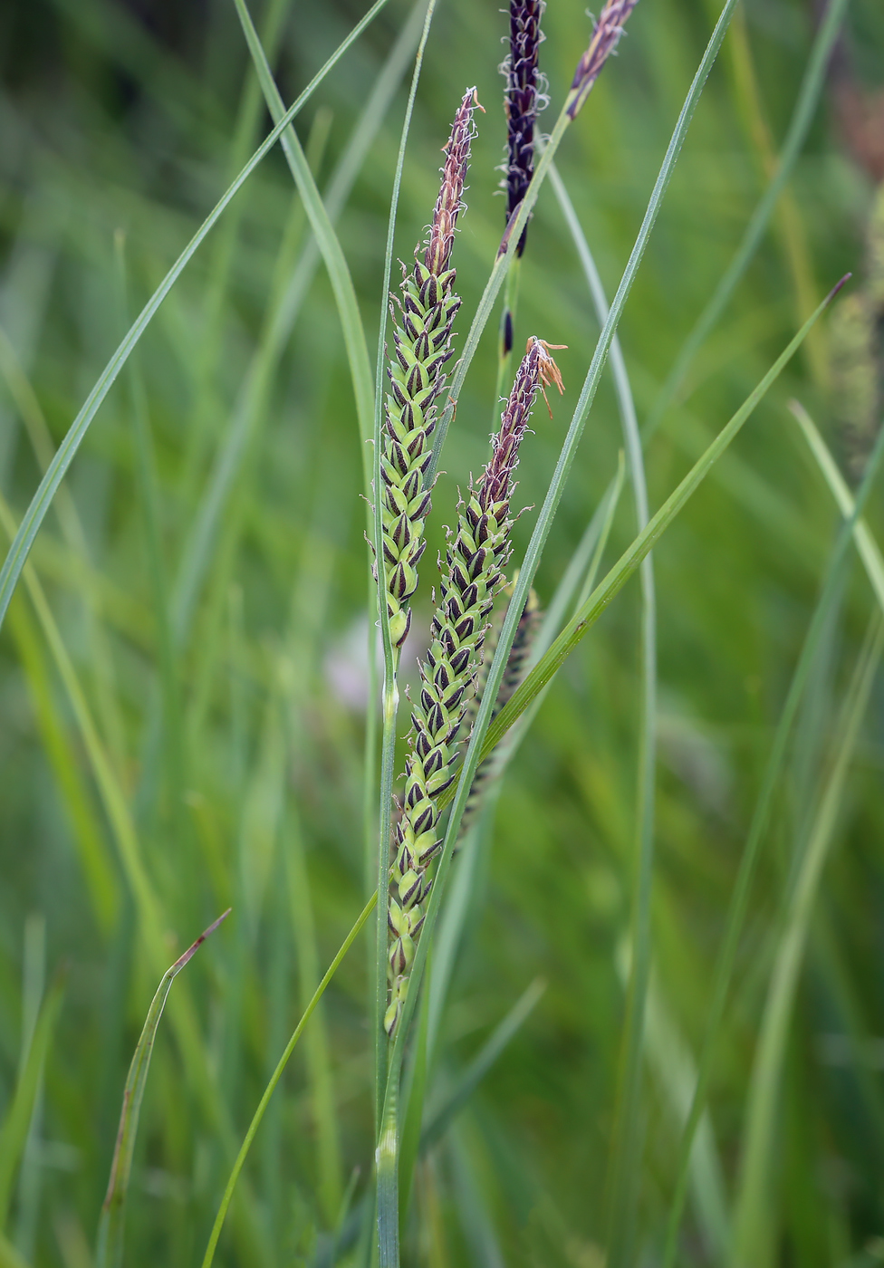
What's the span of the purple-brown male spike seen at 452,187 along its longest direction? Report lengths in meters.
0.011 m
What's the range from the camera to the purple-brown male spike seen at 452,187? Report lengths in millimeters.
65 mm
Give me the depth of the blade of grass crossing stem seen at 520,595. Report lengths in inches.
2.7 in
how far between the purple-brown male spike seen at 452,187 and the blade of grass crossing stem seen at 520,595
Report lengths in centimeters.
2.3 cm
